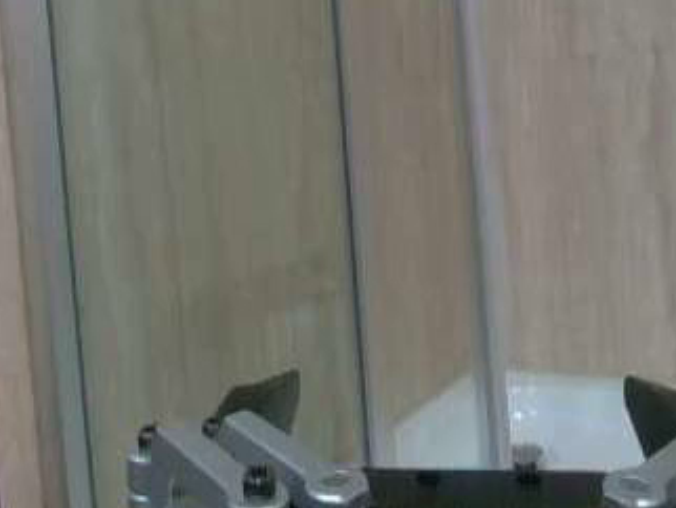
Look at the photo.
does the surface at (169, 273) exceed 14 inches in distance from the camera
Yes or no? Yes
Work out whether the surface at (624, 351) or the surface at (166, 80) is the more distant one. surface at (624, 351)
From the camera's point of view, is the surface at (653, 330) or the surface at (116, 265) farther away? surface at (653, 330)
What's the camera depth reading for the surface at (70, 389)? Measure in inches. 27.2
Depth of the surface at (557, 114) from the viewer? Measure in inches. 46.3
